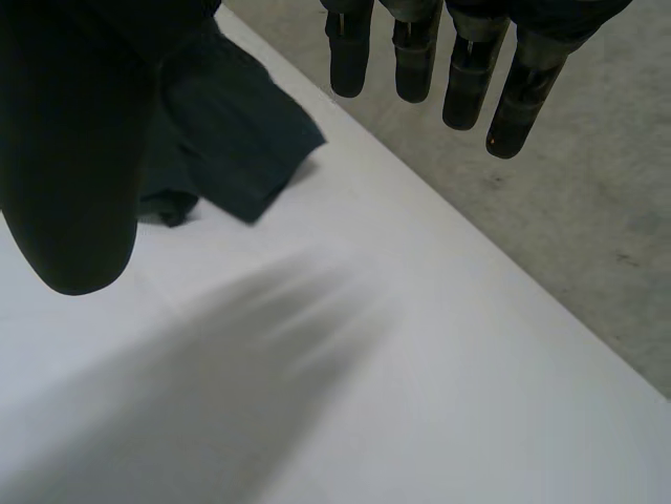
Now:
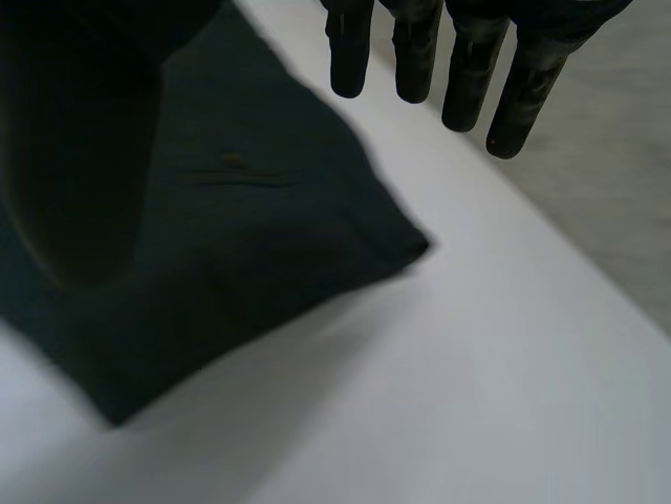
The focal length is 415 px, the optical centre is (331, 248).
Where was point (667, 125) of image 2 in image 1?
[612, 165]
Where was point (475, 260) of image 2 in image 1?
[449, 305]
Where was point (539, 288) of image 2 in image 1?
[512, 329]
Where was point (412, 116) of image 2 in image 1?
[372, 158]
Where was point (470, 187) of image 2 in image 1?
[435, 228]
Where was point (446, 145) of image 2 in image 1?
[407, 186]
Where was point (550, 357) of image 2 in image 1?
[534, 403]
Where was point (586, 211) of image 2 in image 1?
[546, 247]
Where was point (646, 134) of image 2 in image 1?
[595, 174]
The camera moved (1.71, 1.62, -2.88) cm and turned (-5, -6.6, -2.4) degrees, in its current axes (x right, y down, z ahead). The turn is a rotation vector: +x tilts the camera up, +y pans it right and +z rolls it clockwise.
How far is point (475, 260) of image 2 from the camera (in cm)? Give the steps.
Same point in image 1: (449, 305)
Lens distortion: small
Corrected for the turn = (449, 305) rotated by (5, 6.6, 2.4) degrees = (500, 276)
Shift in x = 500 - 475 = 25 px
Pixels from centre = 500 - 331 = 169 px
Depth = (focal length * move right - pixels from centre * move ahead) / shift = (415 * 1.71 - 169 * (-2.88)) / 25 = (709.65 - (-486.72)) / 25 = 1196.37 / 25 = 47.9 cm
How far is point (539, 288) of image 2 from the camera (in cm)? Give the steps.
Same point in image 1: (512, 329)
Lens distortion: small
Corrected for the turn = (512, 329) rotated by (5, 6.6, 2.4) degrees = (566, 304)
Shift in x = 566 - 539 = 27 px
Pixels from centre = 566 - 331 = 235 px
Depth = (focal length * move right - pixels from centre * move ahead) / shift = (415 * 1.71 - 235 * (-2.88)) / 27 = (709.65 - (-676.8)) / 27 = 1386.45 / 27 = 51.4 cm
